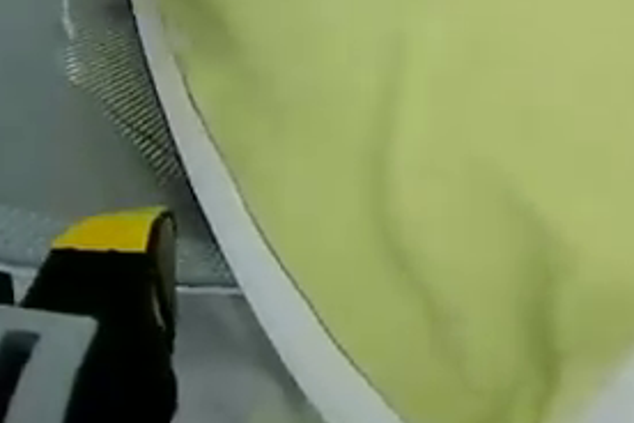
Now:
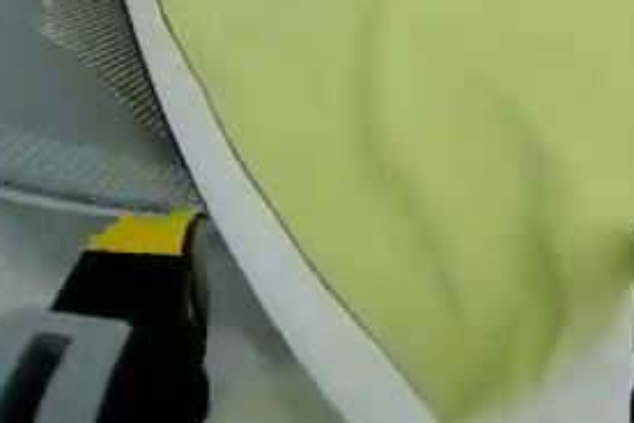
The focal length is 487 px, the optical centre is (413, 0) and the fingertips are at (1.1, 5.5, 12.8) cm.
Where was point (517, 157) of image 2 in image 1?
[519, 234]
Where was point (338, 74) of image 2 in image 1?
[350, 151]
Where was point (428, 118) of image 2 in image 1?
[436, 197]
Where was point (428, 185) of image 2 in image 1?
[435, 259]
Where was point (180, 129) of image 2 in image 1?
[200, 189]
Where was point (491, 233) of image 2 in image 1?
[493, 307]
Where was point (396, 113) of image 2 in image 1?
[406, 187]
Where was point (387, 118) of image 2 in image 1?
[398, 191]
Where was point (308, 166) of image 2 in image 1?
[322, 235]
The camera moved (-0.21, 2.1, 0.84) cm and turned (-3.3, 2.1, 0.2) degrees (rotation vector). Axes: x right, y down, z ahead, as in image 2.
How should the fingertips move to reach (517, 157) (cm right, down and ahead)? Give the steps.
Match in image 1: (519, 234)
Lens distortion: too large to triangulate
Estimated depth ≈ 13.9 cm
Right of the camera ≈ 3.1 cm
Down from the camera ≈ 4.7 cm
From the fingertips = (right, down, depth) - fingertips = (3.1, 4.7, 13.9) - (1.1, 5.5, 12.8) = (2.0, -0.8, 1.1) cm
Between the fingers? maybe
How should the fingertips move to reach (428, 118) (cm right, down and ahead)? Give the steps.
Match in image 1: (436, 197)
Lens distortion: too large to triangulate
Estimated depth ≈ 15.1 cm
Right of the camera = (x - centre x) * depth / focal length = (428 - 413) * 15.1 / 487 = 0.5 cm
Down from the camera = (y - centre y) * depth / focal length = (118 - 0) * 15.1 / 487 = 3.7 cm
From the fingertips = (right, down, depth) - fingertips = (0.5, 3.7, 15.1) - (1.1, 5.5, 12.8) = (-0.6, -1.8, 2.3) cm
Between the fingers? no
